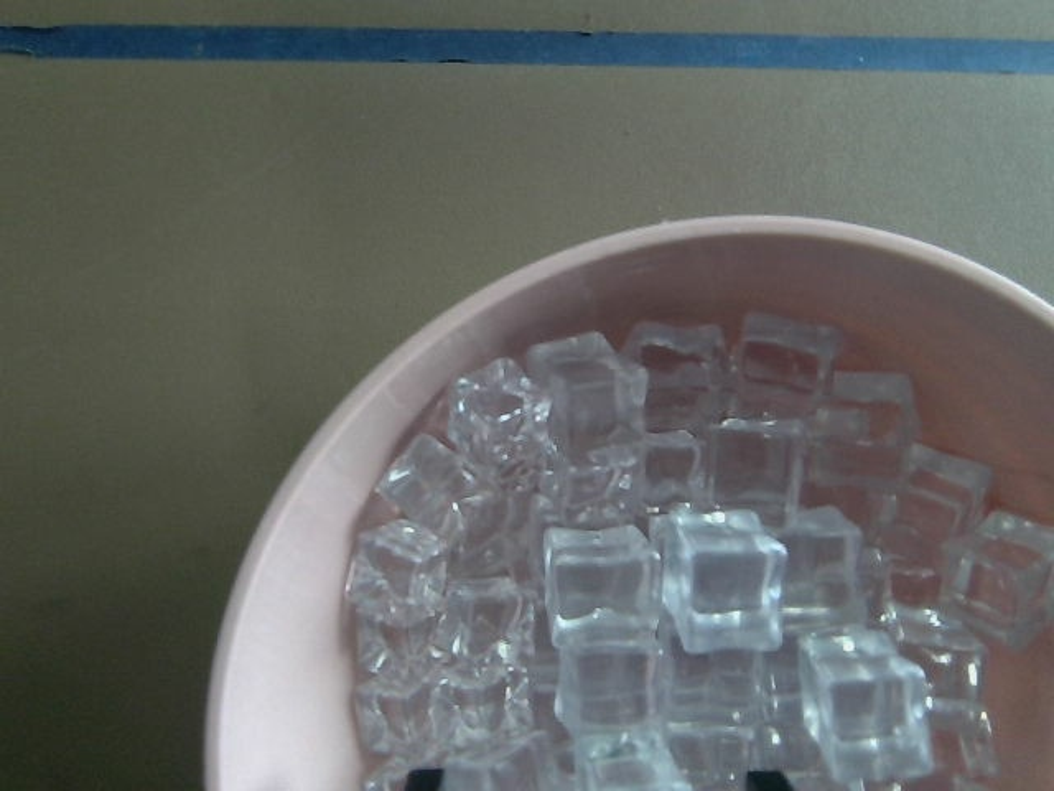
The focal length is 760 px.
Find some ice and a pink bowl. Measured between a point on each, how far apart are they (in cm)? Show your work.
Ice: pixel (722, 567), depth ≈ 17.6 cm
Pink bowl: pixel (928, 313), depth ≈ 15.8 cm
Difference across the image ≈ 6.8 cm
Depth difference = 17.6 − 15.8 = 1.8 cm
Total distance = √(difference across the image² + depth difference²) = √(6.8² + 1.8²) = 7.0 cm
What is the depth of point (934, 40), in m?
0.236
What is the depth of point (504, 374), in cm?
18.1
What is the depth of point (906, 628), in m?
0.189
